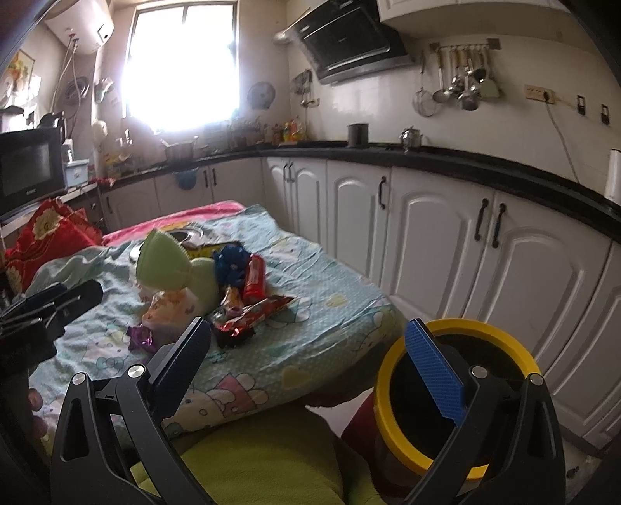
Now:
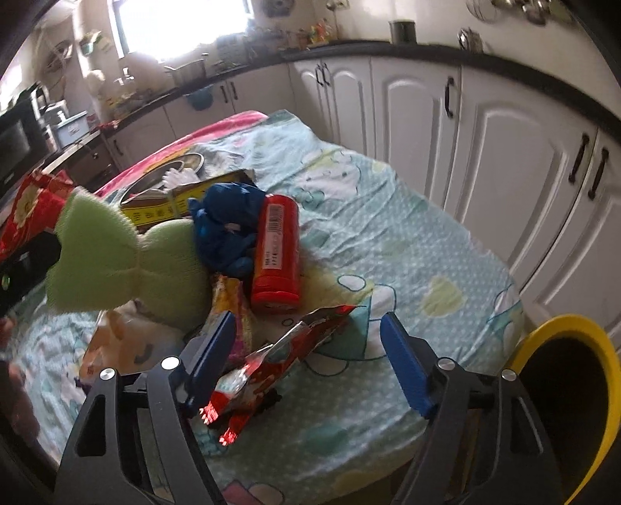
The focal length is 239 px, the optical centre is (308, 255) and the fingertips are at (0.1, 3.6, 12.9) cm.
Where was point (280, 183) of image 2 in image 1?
[254, 253]
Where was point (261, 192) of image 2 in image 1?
[248, 253]
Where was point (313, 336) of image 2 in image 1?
[272, 306]
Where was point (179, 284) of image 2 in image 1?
[207, 286]
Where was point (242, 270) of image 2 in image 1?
[239, 283]
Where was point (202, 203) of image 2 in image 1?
[221, 252]
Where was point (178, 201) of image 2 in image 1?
[203, 251]
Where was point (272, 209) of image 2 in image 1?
[254, 260]
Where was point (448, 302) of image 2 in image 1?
[339, 302]
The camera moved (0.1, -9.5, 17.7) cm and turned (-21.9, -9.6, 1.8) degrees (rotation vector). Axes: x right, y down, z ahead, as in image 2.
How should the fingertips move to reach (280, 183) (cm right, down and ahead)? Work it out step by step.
Same point in image 1: (254, 253)
Lens distortion: too large to triangulate
Depth by eye ≈ 27.9 cm
Right of the camera ≈ -3.5 cm
Down from the camera ≈ -8.7 cm
Offset = (right, down, depth) - fingertips = (-3.5, -8.7, 27.9) - (0.1, 3.6, 12.9) = (-3.6, -12.3, 15.0) cm
Is that point where the fingertips would close? no
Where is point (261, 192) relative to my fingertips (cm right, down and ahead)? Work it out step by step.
Same point in image 1: (248, 253)
Lens distortion: too large to triangulate
Depth by eye ≈ 18.3 cm
Right of the camera ≈ -3.8 cm
Down from the camera ≈ -5.0 cm
Offset = (right, down, depth) - fingertips = (-3.8, -5.0, 18.3) - (0.1, 3.6, 12.9) = (-3.9, -8.6, 5.4) cm
Is that point where the fingertips would close? no
